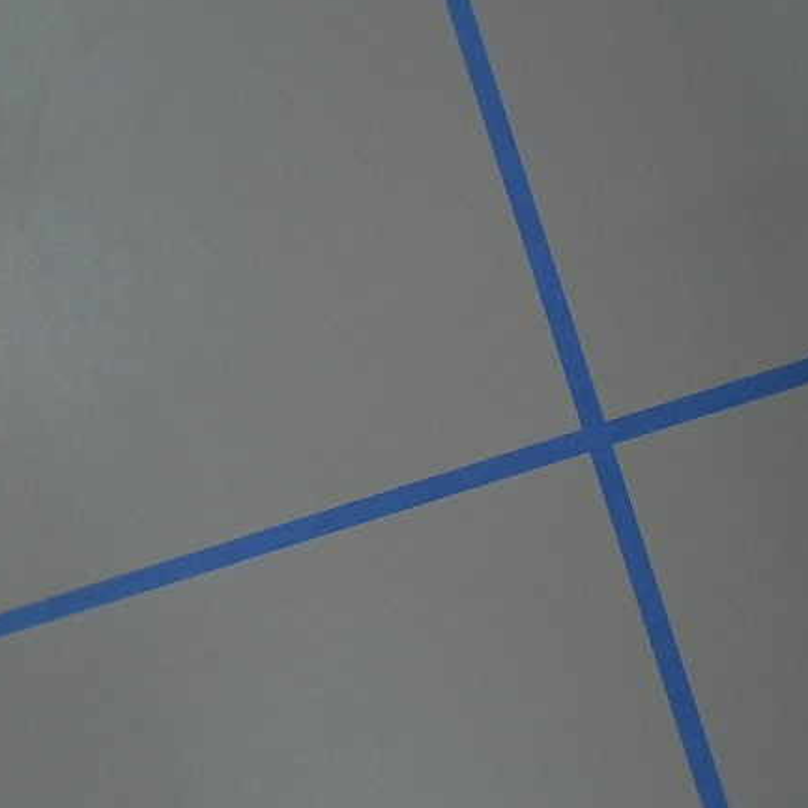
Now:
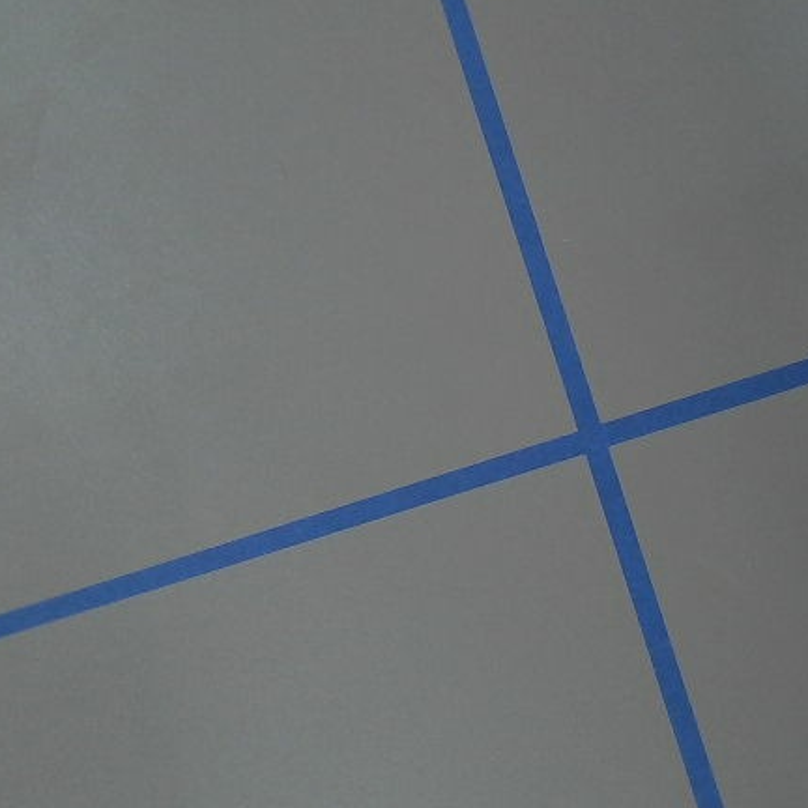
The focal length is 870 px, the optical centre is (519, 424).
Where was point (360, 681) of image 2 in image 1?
[362, 680]
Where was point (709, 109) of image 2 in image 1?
[713, 105]
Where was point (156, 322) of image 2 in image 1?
[157, 319]
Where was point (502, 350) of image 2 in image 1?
[505, 348]
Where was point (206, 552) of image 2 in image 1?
[208, 551]
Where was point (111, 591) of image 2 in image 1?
[112, 590]
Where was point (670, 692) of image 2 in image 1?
[674, 691]
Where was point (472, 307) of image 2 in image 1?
[475, 305]
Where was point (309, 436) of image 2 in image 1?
[311, 434]
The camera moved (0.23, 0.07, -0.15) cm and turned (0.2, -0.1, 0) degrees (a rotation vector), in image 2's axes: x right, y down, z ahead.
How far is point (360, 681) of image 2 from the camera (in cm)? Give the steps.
Same point in image 1: (362, 680)
Lens distortion: small
Without the rotation = (362, 680) rotated by (-0.2, 0.1, 0) degrees = (363, 683)
Parallax in x = 363 - 360 = 3 px, too small to triangulate
Depth ≈ 37.3 cm
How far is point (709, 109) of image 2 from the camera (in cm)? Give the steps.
Same point in image 1: (713, 105)
Lens distortion: small
Without the rotation = (713, 105) rotated by (-0.2, 0.1, 0) degrees = (714, 108)
Parallax in x = 714 - 709 = 5 px, too small to triangulate
Depth ≈ 36.8 cm
